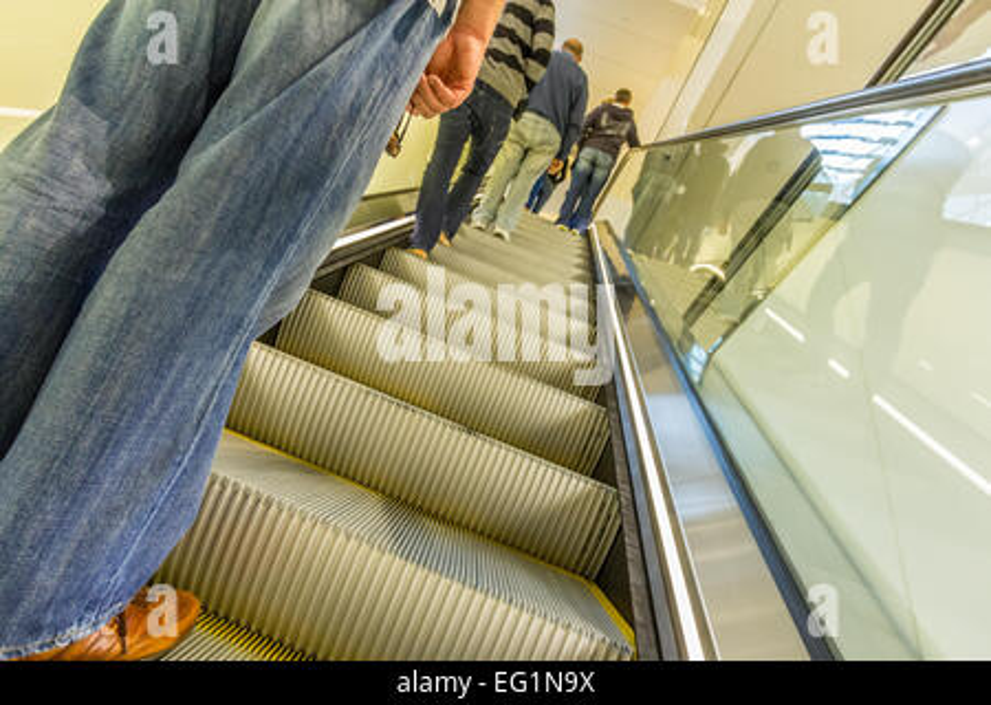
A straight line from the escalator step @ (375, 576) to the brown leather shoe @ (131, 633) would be 323 millimeters long.
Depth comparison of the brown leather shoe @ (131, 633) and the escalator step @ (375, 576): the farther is the escalator step.
